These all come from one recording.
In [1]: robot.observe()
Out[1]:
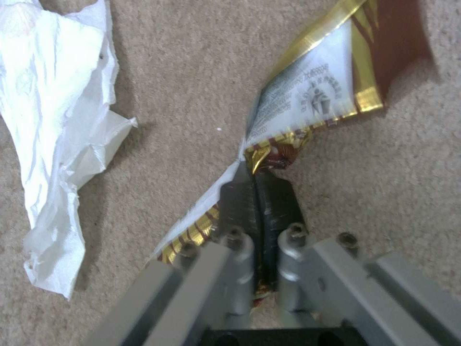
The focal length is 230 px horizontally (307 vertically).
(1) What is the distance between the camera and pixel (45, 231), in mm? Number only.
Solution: 117
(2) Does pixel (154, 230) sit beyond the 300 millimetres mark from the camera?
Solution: no
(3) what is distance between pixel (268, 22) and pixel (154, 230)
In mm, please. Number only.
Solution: 111
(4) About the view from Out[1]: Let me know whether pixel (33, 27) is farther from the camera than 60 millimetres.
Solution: yes
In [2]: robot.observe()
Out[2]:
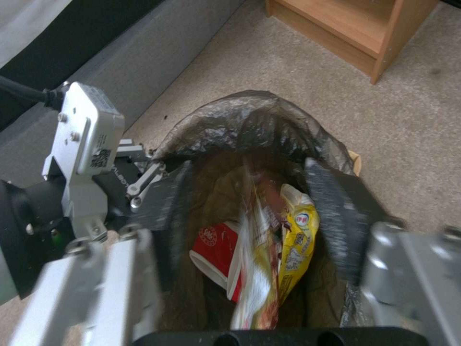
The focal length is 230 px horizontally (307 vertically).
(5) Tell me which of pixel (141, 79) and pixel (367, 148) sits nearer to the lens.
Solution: pixel (367, 148)
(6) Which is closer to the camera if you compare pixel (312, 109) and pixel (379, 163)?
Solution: pixel (379, 163)
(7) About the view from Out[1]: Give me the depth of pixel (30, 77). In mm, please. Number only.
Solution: 124
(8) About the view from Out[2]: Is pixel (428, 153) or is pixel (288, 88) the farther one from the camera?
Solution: pixel (288, 88)
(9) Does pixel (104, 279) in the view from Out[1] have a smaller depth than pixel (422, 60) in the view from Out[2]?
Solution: yes
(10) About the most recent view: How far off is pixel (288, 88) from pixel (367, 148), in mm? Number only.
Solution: 241
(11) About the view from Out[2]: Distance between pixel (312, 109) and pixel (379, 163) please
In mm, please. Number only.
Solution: 191
